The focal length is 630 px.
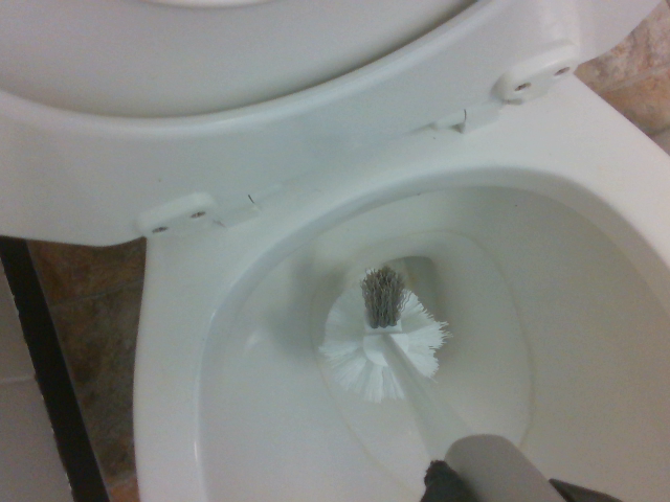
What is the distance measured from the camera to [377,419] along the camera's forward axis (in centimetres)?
50.5

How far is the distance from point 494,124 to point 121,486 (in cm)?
57.7

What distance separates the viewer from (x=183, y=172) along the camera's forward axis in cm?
28.2

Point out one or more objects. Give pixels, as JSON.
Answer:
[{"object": "white toilet brush", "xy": [382, 340]}]

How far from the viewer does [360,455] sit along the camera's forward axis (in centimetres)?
48.6

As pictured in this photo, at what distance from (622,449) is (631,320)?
9.5 cm

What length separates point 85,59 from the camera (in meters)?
0.222

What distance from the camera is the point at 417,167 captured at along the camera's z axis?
0.363 meters

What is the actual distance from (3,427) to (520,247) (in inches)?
18.72

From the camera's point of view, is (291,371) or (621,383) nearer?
(621,383)

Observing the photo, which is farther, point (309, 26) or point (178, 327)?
point (178, 327)

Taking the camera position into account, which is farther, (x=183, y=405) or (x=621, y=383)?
(x=621, y=383)

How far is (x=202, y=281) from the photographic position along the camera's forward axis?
13.75 inches

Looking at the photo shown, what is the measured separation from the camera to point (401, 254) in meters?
0.550

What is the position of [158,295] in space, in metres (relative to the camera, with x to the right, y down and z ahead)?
(-0.097, 0.027, 0.347)

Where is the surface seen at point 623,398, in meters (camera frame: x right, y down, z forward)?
(0.184, 0.099, 0.411)

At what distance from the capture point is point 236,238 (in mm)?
354

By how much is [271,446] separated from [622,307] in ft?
0.775
